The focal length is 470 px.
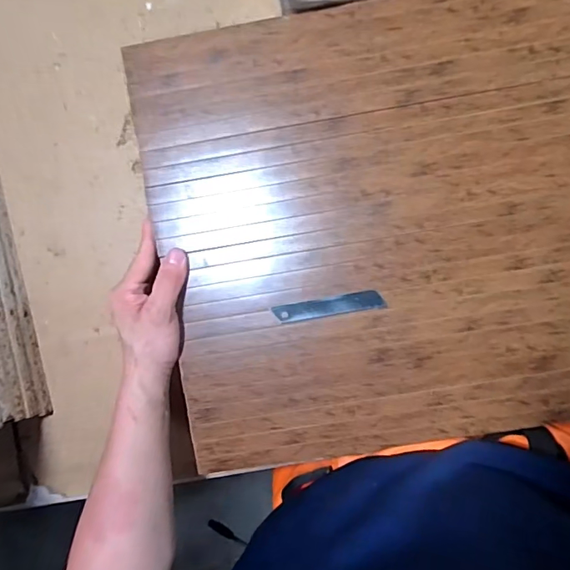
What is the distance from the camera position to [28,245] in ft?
1.63

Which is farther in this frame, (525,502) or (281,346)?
(281,346)

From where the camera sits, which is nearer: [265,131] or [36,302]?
[265,131]

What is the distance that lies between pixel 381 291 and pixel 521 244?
0.420 ft

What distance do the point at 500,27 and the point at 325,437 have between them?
0.39 m

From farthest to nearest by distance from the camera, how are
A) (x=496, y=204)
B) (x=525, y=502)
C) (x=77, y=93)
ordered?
(x=77, y=93) > (x=496, y=204) > (x=525, y=502)

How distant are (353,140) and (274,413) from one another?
0.25m

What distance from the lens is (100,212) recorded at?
49.2 cm

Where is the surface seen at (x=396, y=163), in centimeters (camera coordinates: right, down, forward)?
(9.9, -10.5, 41.0)

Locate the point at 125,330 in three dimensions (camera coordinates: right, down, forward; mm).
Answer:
(-138, 41, 414)

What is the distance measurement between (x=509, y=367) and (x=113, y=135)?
0.44 m

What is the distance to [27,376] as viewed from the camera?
0.48 m

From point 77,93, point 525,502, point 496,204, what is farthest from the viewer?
point 77,93

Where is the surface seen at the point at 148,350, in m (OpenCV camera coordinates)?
(-0.115, 0.057, 0.403)

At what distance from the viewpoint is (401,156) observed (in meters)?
0.41

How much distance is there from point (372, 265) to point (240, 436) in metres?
0.19

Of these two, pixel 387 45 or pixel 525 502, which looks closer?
pixel 525 502

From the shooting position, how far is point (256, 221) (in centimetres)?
42.4

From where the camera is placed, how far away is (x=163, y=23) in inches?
19.14

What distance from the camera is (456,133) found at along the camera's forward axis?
15.87 inches

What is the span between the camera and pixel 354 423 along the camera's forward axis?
1.366 ft

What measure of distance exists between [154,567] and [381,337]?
26.5 cm

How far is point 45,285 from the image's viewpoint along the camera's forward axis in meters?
0.49
